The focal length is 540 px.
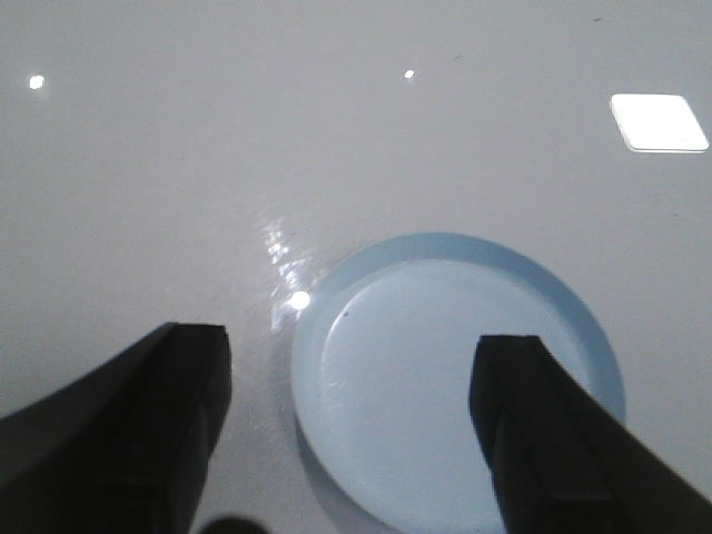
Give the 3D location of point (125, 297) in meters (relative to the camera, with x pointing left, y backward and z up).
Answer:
(0.147, -0.347, -0.035)

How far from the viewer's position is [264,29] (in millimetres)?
525

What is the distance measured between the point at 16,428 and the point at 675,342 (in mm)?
365

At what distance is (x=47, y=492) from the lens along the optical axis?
6.5 centimetres

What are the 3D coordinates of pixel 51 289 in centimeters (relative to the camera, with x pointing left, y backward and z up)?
(19.4, -35.0, -3.0)

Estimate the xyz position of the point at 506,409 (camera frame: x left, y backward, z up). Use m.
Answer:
(-0.024, -0.089, -0.027)

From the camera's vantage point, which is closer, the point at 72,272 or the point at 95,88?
the point at 72,272

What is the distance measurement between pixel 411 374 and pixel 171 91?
0.315 metres

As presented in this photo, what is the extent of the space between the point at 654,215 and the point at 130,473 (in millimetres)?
414

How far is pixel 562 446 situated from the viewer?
3.12 inches

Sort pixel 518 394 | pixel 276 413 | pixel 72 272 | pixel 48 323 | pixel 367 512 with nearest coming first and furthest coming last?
pixel 518 394 < pixel 367 512 < pixel 276 413 < pixel 48 323 < pixel 72 272

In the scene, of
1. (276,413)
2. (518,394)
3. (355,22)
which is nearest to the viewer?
(518,394)

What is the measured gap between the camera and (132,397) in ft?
0.282

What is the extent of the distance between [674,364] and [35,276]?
40.4cm

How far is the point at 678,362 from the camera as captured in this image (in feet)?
1.098

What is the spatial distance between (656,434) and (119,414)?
0.315 metres

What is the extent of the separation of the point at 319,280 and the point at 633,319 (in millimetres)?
203

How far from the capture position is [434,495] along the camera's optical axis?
0.284 meters

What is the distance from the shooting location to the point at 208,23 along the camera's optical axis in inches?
20.79

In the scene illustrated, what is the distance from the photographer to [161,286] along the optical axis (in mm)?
353

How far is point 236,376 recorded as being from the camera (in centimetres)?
31.9

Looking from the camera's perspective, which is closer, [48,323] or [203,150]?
[48,323]

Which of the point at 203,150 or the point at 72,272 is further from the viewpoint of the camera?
the point at 203,150
